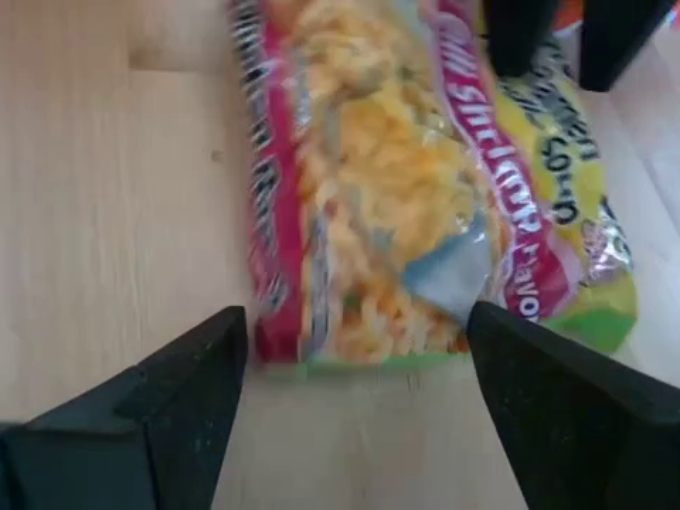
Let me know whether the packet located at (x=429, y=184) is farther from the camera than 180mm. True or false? false
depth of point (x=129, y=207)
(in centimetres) 11.0cm or so.
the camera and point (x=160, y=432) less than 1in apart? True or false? false
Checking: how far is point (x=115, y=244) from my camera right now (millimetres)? That's 105mm.
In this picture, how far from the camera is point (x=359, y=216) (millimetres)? I'd say 102mm.
